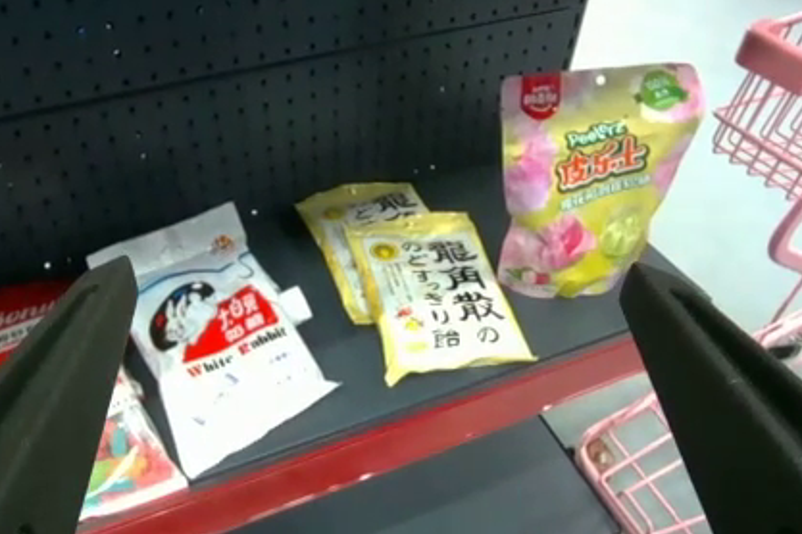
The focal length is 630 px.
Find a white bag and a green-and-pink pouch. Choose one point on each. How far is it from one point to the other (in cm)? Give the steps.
White bag: at (212, 329), depth ≈ 51.5 cm
Green-and-pink pouch: at (595, 173), depth ≈ 52.8 cm
Difference across the image ≈ 34.5 cm
Depth difference = 52.8 - 51.5 = 1.3 cm
Straight-line distance = sqrt(difference across the image^2 + depth difference^2) = sqrt(34.5^2 + 1.3^2) = 34.5 cm
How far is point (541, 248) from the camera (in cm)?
55.8
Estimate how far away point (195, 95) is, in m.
0.56
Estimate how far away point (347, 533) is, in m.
0.84
